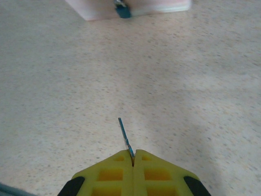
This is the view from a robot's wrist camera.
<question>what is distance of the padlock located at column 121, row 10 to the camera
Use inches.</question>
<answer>11.5 inches.</answer>
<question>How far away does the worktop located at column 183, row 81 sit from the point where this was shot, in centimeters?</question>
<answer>26.4 centimeters.</answer>
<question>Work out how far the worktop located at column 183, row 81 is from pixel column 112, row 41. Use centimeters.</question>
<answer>17.0 centimeters.</answer>
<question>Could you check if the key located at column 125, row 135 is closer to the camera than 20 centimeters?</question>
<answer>Nope.</answer>
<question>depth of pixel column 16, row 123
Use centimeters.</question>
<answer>40.2 centimeters.</answer>
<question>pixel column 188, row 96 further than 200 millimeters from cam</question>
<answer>Yep.</answer>
